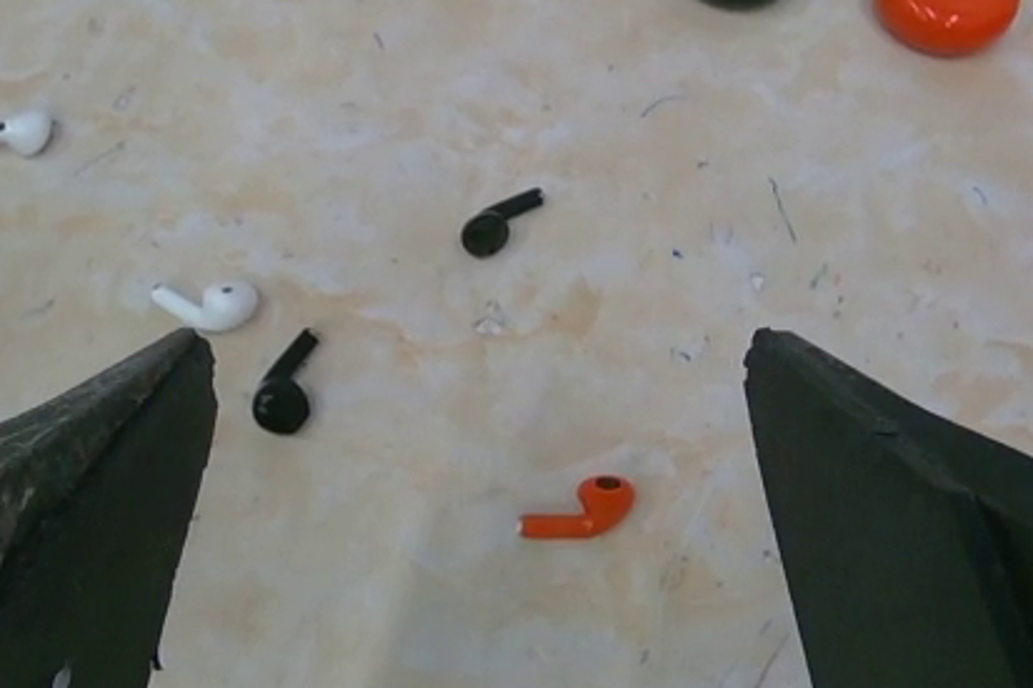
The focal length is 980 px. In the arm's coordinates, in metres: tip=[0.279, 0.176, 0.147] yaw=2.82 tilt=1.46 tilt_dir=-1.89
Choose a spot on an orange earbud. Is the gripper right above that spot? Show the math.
Orange earbud: at (604, 494)
Going straight down, the gripper lands at: (503, 570)
Error right in the image ≈ 0.027 m
Error up in the image ≈ 0.016 m
Image right, in the arm's axes = (cos(yaw), sin(yaw)) = (cos(2.82), sin(2.82)) = (-0.949, 0.316)
Image up, in the arm's axes = (-sin(yaw), cos(yaw)) = (-0.316, -0.949)
Move = error right × image right + error up × image up = 0.027 × (-0.949, 0.316) + 0.016 × (-0.316, -0.949) = (-0.031, -0.007) m
Goal = tip + move = (0.279, 0.176) + (-0.031, -0.007) = (0.248, 0.169) m
Distance to move = √((-0.031)² + (-0.007)²) = 0.032 m
Lined up (within 0.02 m)? 0.032 ≥ 0.02, so no
